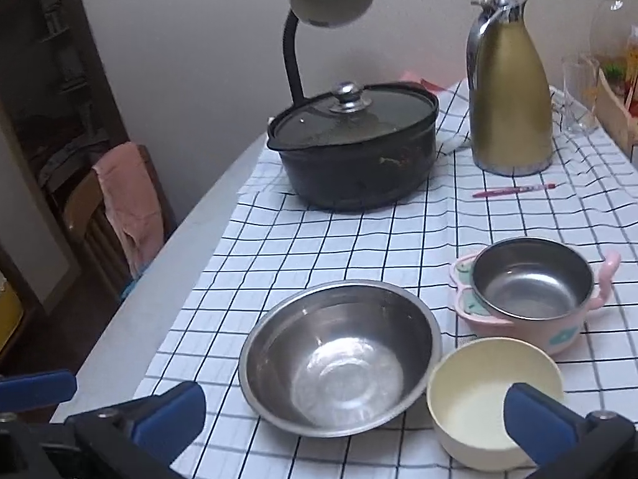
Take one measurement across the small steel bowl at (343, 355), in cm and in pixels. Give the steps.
Physical size ~ 18.2 cm
Edges: (240, 385), (439, 332)
Size in the image = sqrt((439 - 240)**2 + (385 - 332)**2) = 206 px
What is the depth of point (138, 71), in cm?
107.1
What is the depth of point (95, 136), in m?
2.742
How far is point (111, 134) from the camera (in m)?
2.470
